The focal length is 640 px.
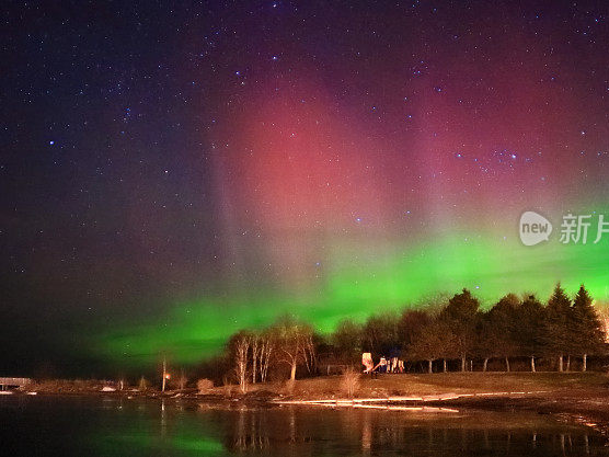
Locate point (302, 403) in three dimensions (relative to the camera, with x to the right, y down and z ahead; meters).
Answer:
(-0.16, 20.24, 73.65)

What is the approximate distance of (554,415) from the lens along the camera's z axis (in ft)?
165

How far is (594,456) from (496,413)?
25.9 meters

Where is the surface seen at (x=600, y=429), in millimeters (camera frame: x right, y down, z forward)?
(18379, 12453, 39063)

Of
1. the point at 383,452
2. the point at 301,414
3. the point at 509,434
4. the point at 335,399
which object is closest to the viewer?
the point at 383,452

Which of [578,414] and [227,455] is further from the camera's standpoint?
[578,414]

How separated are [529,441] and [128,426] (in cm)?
2951

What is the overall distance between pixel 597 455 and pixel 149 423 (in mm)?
34831

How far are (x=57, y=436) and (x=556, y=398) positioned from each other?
48292 mm

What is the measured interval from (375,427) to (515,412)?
1851 cm

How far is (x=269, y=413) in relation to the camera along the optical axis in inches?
2316

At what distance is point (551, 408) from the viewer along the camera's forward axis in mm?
55712

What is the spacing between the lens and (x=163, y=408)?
73902mm

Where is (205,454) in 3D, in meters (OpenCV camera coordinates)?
(-4.79, 10.97, 31.16)

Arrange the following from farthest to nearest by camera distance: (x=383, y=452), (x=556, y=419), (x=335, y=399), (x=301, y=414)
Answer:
(x=335, y=399) → (x=301, y=414) → (x=556, y=419) → (x=383, y=452)

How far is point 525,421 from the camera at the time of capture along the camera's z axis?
45.3 m

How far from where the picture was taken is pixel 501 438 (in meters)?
34.6

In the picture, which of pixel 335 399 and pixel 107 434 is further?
pixel 335 399

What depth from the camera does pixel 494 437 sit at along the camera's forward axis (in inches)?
1383

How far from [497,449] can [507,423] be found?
568 inches

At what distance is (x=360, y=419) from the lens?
161ft

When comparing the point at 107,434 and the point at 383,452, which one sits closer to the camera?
the point at 383,452

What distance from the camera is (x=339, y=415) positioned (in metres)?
53.3
